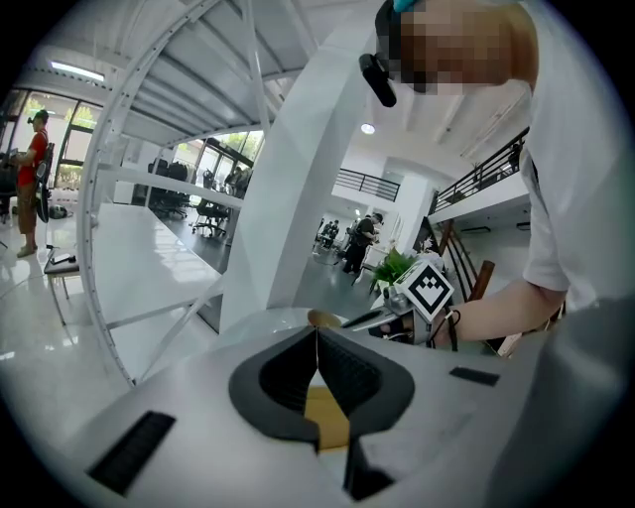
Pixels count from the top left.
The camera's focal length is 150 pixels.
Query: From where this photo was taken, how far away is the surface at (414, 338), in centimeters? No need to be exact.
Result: 18 centimeters, roughly.
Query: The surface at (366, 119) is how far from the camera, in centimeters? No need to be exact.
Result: I'd say 428 centimeters.
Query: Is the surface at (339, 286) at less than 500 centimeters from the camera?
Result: Yes
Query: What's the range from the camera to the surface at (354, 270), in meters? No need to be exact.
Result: 3.19 meters from the camera.
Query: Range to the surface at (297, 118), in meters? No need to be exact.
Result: The depth is 0.39 meters.
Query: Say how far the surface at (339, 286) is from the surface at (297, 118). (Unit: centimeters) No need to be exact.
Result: They're about 228 centimeters apart.
